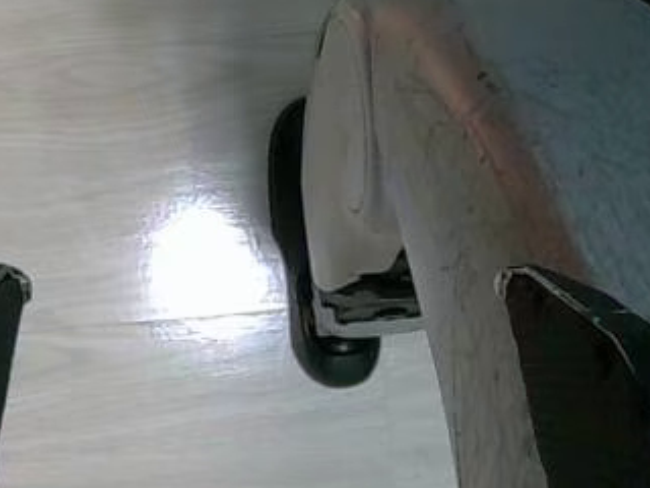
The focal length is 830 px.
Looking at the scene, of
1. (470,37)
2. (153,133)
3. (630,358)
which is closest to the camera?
(630,358)

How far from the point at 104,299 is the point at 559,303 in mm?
494

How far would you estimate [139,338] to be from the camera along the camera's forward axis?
1.878 feet

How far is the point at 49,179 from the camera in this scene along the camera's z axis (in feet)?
1.75

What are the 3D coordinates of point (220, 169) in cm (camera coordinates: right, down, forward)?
(-7.1, -5.0, 55.2)

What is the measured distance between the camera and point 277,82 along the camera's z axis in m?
0.54

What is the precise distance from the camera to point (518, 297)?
11.6cm

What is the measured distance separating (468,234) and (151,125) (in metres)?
0.43

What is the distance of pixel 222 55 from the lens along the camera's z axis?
0.53 meters

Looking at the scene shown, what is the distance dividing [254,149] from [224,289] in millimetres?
100

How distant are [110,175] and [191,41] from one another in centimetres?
10.5

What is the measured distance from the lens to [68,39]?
51.2 cm

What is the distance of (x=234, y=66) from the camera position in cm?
53.5

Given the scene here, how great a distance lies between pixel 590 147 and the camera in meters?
0.14

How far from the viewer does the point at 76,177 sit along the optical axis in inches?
21.13

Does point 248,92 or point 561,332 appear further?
point 248,92

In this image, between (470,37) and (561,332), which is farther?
(470,37)

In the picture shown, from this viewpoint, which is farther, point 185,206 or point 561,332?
point 185,206

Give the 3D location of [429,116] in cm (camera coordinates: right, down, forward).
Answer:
(2.0, -2.5, 16.2)

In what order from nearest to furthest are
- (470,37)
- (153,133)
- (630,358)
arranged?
(630,358)
(470,37)
(153,133)

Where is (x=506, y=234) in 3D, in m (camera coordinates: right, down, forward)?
(0.026, -0.002, 0.125)

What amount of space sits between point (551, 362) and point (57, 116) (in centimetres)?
47.4

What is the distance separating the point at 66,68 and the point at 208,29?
3.81 inches
